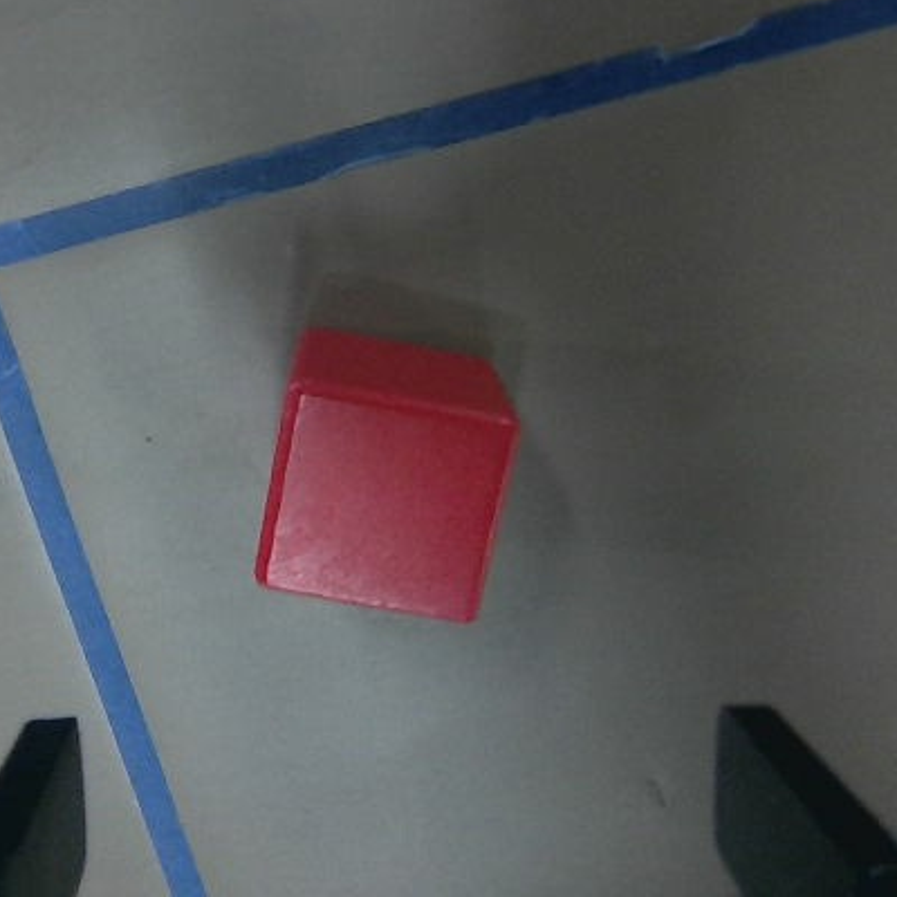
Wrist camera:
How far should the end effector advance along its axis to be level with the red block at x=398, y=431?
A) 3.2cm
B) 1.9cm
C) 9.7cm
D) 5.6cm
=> D
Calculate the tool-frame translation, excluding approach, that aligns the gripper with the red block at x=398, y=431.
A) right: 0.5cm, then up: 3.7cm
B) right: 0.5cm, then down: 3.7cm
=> A
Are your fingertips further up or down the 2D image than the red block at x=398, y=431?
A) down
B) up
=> A
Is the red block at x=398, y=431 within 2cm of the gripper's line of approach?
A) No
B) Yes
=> A
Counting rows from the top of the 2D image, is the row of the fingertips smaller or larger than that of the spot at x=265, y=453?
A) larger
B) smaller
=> A
